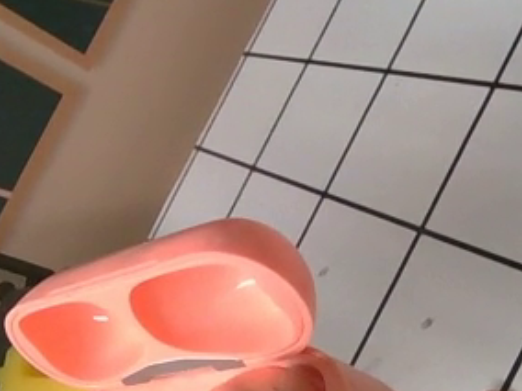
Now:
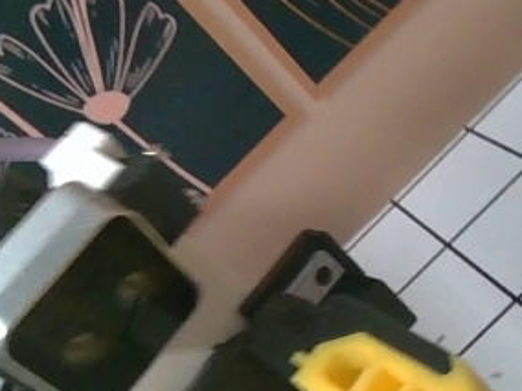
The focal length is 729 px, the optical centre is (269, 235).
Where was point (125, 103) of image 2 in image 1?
out of view
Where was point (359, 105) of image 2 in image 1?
[135, 63]
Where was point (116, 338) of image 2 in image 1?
moved
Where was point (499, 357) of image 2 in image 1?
[321, 254]
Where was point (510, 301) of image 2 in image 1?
[318, 198]
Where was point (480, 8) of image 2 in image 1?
out of view
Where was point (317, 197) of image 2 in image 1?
[124, 168]
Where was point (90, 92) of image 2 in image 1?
out of view
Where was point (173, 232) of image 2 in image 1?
moved
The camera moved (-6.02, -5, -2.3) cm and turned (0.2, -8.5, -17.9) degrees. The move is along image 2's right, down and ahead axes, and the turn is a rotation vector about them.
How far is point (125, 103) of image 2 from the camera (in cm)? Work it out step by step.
Match in image 1: out of view, so can't triangulate
Estimated depth ≈ 67.8 cm
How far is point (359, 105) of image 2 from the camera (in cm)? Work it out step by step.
Match in image 1: (135, 63)
Lens distortion: small
Corrected for the turn = (135, 63) rotated by (-0.2, 8.5, 17.9) degrees = (301, 52)
Shift in x = 301 − 359 = -58 px
Pixels from centre = 301 − 269 = 32 px
Depth = (focal length × move right − pixels from centre × move ahead) / shift = (729 × (-6.02) − 32 × (-2.3)) / (-58) = (-4388.58 − (-73.6)) / (-58) = -4314.98 / (-58) = 74.4 cm
